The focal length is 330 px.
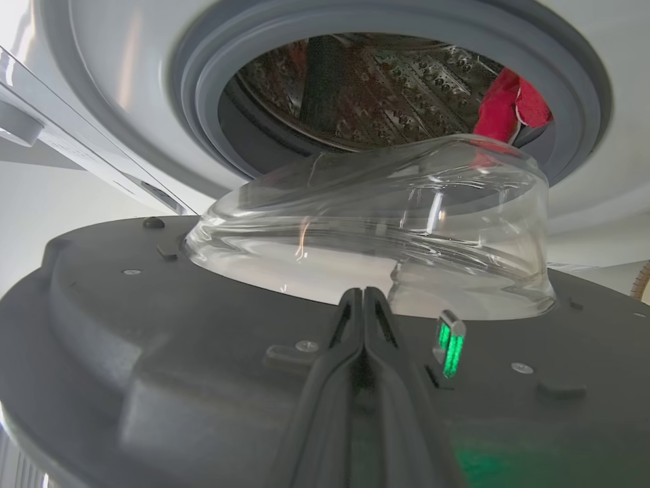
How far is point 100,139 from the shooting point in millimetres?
315

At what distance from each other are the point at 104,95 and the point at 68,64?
42 millimetres

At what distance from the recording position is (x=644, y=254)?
16.56 inches

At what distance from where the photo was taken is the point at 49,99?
259 mm

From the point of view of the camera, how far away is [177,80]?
0.242m

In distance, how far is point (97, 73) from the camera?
0.794ft

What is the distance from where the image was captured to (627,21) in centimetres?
13.9

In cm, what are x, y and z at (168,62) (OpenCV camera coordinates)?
(-10.0, -11.6, 22.9)

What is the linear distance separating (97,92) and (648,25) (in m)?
0.336

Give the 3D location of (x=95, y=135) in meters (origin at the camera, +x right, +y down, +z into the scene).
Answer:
(-0.202, -0.094, 0.312)

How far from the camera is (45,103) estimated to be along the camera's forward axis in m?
0.266

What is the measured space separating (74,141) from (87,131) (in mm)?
37

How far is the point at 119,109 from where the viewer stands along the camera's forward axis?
11.12 inches

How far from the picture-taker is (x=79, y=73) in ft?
0.774

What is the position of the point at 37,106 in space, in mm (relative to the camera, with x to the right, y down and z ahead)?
(-220, -105, 272)
